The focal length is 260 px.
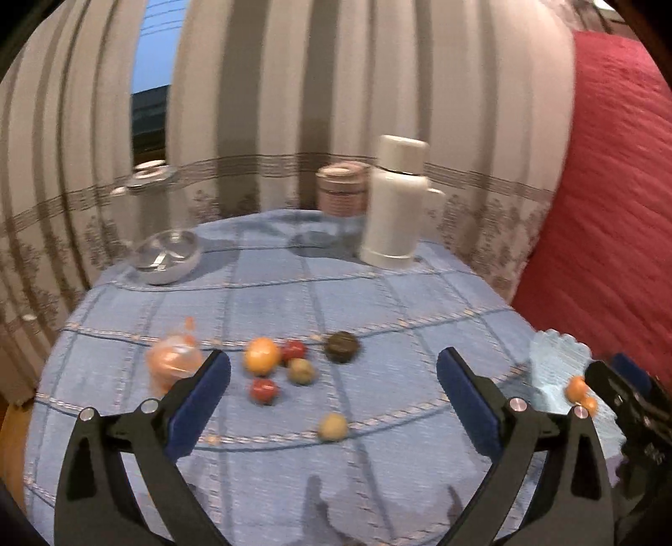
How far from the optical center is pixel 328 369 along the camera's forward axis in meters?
0.284

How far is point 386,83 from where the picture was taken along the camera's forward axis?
0.482 meters

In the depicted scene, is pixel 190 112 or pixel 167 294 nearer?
pixel 167 294

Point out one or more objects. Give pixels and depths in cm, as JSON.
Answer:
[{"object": "blue checked tablecloth", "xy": [294, 290], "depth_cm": 40.2}]

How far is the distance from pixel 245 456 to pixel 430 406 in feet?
0.645

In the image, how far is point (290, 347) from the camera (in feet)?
0.919

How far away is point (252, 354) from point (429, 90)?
74.1 centimetres

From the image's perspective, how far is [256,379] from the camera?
0.789 ft

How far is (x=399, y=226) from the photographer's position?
1.471ft

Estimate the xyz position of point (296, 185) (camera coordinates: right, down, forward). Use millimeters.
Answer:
(-86, -210, 564)

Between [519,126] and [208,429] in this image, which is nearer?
[208,429]

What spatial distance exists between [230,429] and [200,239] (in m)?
0.419

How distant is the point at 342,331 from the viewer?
31.3cm

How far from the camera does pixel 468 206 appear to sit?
0.758 meters

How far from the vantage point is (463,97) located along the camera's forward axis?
522 millimetres

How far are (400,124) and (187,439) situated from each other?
0.693 m

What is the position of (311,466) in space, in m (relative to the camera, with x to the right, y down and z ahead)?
(-0.020, 0.169, 0.185)

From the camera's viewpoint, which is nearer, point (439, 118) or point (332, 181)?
point (332, 181)
